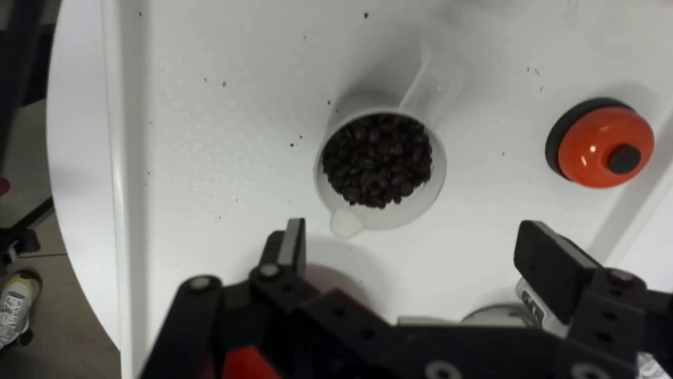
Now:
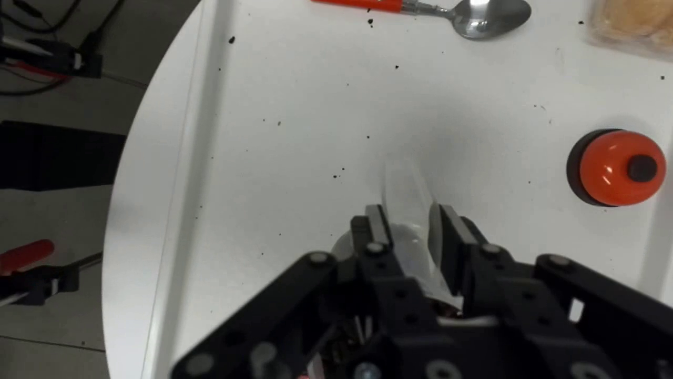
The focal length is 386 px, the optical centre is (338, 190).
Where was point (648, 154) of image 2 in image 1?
[636, 145]
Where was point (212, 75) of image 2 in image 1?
[131, 22]
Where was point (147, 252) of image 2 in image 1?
[101, 212]
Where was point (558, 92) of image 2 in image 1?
[558, 53]
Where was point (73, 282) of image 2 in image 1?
[33, 242]
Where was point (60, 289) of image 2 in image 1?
[19, 252]
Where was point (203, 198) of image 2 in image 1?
[149, 165]
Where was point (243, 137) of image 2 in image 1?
[183, 99]
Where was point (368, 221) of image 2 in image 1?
on the gripper
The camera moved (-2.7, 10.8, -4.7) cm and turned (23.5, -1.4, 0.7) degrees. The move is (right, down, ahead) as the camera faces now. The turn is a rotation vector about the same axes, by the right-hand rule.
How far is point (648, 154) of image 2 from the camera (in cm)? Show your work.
Match in image 1: (636, 145)
Lens distortion: small
Corrected for the turn = (636, 145) rotated by (-23.5, 1.4, -0.7) degrees = (663, 304)
Disparity in y = 304 - 154 = 150 px
Pixels from centre = 304 - 190 = 114 px
Depth = (focal length * move down - pixels from centre * move ahead) / disparity = (386 * 10.8 - 114 * (-4.7)) / 150 = (4168.8 - (-535.8)) / 150 = 4704.6 / 150 = 31.4 cm
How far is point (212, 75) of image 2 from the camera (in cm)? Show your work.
Match in image 1: (131, 22)
Lens distortion: small
Corrected for the turn = (131, 22) rotated by (-23.5, 1.4, -0.7) degrees = (158, 193)
Disparity in y = 193 - 75 = 118 px
Pixels from centre = 193 - 190 = 3 px
Depth = (focal length * move down - pixels from centre * move ahead) / disparity = (386 * 10.8 - 3 * (-4.7)) / 118 = (4168.8 - (-14.1)) / 118 = 4182.9 / 118 = 35.4 cm
